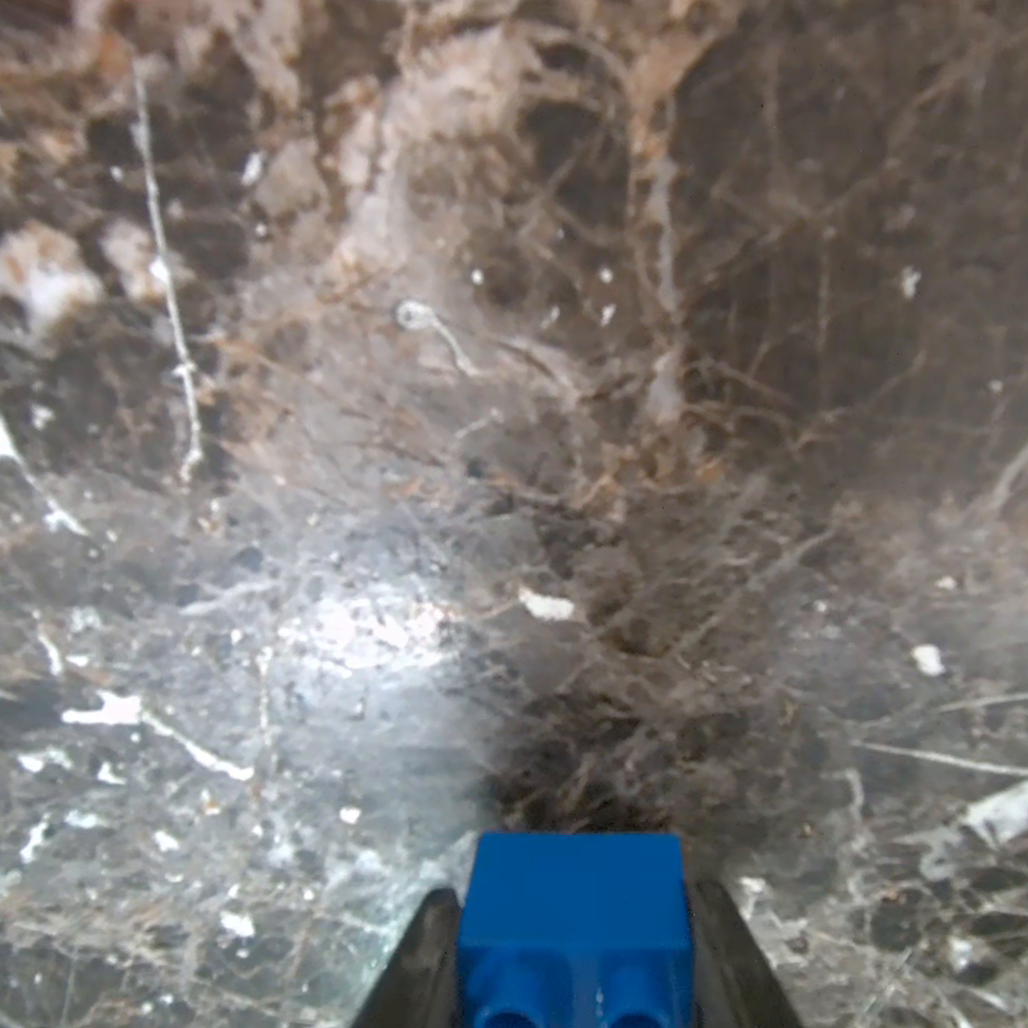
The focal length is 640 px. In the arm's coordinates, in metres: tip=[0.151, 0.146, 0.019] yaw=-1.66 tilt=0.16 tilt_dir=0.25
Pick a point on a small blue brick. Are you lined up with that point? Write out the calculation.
Small blue brick: pixel (576, 941)
Where the gripper would land: (581, 921)
Offset right in the image ~ -0.001 m
Offset up in the image ~ 0.007 m (as if seen from straight overhead; perspective puts the point's pixel below the landing spot)
Image right, in the arm's axes = (cos(yaw), sin(yaw)) = (cos(-1.66), sin(-1.66)) = (-0.089, -0.996)
Image up, in the arm's axes = (-sin(yaw), cos(yaw)) = (0.996, -0.089)
Move = offset right * image right + offset up * image up = -0.001 * (-0.089, -0.996) + 0.007 * (0.996, -0.089) = (0.007, 0.000) m
New position = tip + move = (0.151, 0.146) + (0.007, 0.000) = (0.158, 0.146) m
Length of the move = sqrt(0.007**2 + 0.000**2) = 0.007 m
Lined up (within 0.02 m)? 0.007 < 0.02, so yes
